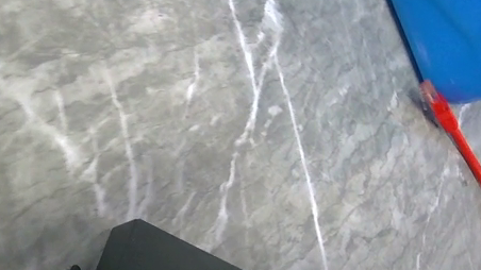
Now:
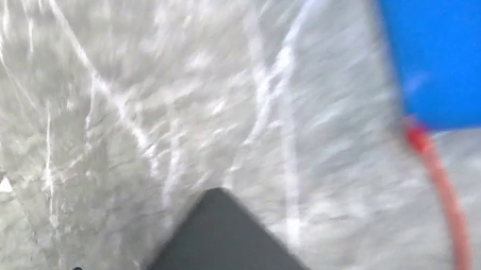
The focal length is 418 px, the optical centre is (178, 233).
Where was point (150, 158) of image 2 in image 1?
[91, 185]
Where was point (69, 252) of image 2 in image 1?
out of view
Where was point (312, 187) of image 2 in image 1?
[340, 197]
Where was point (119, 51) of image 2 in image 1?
[9, 8]
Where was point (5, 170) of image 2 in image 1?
out of view
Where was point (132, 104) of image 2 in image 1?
[45, 96]
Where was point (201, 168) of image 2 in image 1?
[181, 189]
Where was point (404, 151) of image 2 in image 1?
[433, 133]
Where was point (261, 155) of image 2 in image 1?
[263, 159]
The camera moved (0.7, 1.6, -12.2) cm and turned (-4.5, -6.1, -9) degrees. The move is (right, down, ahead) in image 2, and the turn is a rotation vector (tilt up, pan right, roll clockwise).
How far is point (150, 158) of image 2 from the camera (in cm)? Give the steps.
Same point in image 1: (91, 185)
Lens distortion: small
With the camera's turn undone = (91, 185) rotated by (4.5, 6.1, 9) degrees = (147, 143)
Disparity in y = 143 - 158 = -15 px
Pixels from centre = 143 - 233 = -90 px
Depth = (focal length × move down - pixels from centre × move ahead) / disparity = (418 × 1.6 - (-90) × (-12.2)) / (-15) = (668.8 - 1098) / (-15) = -429.2 / (-15) = 28.6 cm
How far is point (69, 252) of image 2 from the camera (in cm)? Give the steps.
Same point in image 1: out of view, so can't triangulate
Estimated depth ≈ 26.4 cm
